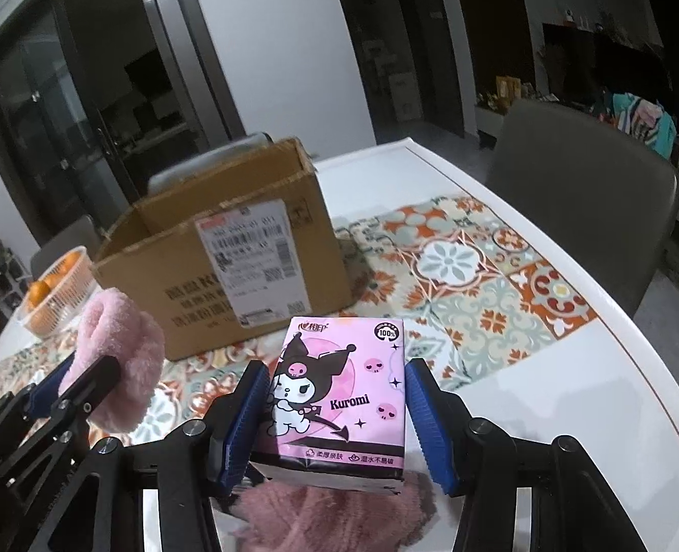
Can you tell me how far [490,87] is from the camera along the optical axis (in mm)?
1958

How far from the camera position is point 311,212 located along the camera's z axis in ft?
0.80

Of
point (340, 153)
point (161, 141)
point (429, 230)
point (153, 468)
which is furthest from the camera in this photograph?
point (161, 141)

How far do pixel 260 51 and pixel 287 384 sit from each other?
144.0 cm

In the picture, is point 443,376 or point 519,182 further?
point 519,182

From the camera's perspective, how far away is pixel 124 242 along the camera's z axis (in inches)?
11.79

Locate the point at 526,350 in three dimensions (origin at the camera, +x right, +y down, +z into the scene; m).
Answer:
(0.162, 0.063, 0.231)

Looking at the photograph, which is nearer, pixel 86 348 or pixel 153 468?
pixel 153 468

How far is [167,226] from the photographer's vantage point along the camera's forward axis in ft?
1.19

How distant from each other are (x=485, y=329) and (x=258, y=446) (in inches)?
9.12

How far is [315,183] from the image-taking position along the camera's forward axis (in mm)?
232

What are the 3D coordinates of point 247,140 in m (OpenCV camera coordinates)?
(-0.215, -0.320, 0.668)

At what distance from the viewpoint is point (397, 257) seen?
365mm

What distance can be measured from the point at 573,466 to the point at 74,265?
2.470 feet

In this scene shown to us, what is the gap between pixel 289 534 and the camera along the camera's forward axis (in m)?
0.13

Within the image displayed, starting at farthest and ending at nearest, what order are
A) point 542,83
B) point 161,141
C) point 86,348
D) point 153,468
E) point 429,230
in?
point 161,141
point 542,83
point 429,230
point 86,348
point 153,468

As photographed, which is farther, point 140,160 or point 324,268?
point 140,160

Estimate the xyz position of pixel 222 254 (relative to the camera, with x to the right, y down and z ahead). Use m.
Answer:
(-0.097, -0.018, 0.248)

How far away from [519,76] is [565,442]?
2.88 meters

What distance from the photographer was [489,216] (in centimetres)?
38.4

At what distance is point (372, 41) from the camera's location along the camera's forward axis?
2875 mm

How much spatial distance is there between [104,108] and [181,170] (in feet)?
11.15

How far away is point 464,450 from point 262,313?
25.4cm
